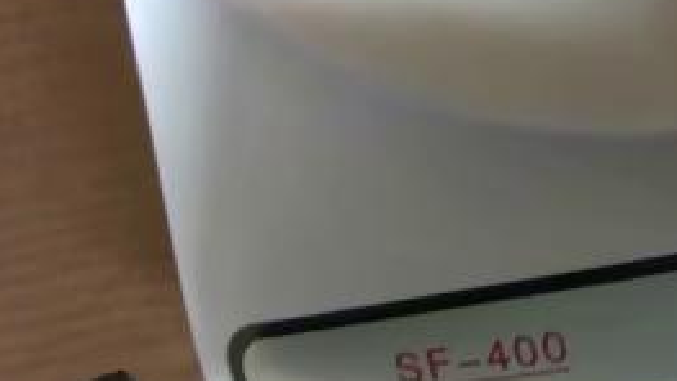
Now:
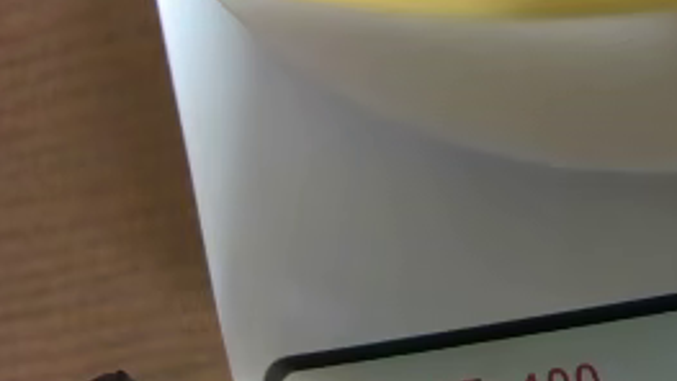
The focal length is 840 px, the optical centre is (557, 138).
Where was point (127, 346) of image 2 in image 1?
[87, 318]
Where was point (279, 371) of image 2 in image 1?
[244, 339]
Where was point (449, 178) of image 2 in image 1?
[415, 144]
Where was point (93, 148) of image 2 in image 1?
[52, 117]
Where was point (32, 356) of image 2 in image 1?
out of view
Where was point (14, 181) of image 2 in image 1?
out of view
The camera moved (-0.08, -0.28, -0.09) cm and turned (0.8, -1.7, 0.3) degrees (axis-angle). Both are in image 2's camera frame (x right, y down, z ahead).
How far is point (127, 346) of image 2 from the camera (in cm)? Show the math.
Same point in image 1: (87, 318)
Lens distortion: small
With the camera's turn undone = (87, 318) rotated by (-0.8, 1.7, -0.3) degrees = (119, 330)
Shift in y = 330 - 346 = -16 px
Pixels from centre = 330 - 138 = 192 px
Depth = (focal length * move down - pixels from centre * move ahead) / shift = (840 * (-0.28) - 192 * (-0.09)) / (-16) = (-235.2 - (-17.28)) / (-16) = -217.92 / (-16) = 13.6 cm
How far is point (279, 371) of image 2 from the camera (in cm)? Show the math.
Same point in image 1: (244, 339)
Lens distortion: small
With the camera's turn undone = (244, 339) rotated by (-0.8, 1.7, -0.3) degrees = (272, 351)
Shift in y = 351 - 371 = -20 px
Pixels from centre = 351 - 138 = 213 px
Depth = (focal length * move down - pixels from centre * move ahead) / shift = (840 * (-0.28) - 213 * (-0.09)) / (-20) = (-235.2 - (-19.17)) / (-20) = -216.03 / (-20) = 10.8 cm
